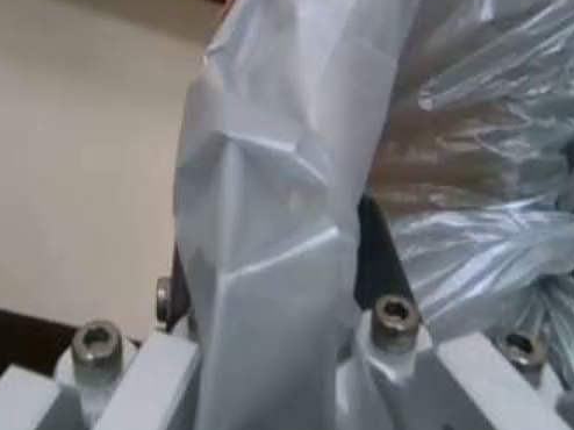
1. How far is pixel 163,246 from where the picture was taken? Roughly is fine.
29 cm
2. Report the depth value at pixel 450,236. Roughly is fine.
18 cm
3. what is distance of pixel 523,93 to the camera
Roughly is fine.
17 cm
